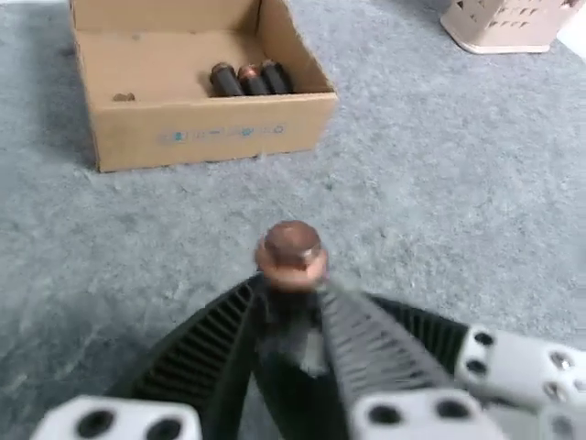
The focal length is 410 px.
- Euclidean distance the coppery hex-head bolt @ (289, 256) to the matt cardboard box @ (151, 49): 28.8 centimetres.
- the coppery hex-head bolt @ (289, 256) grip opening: 2.1 centimetres.
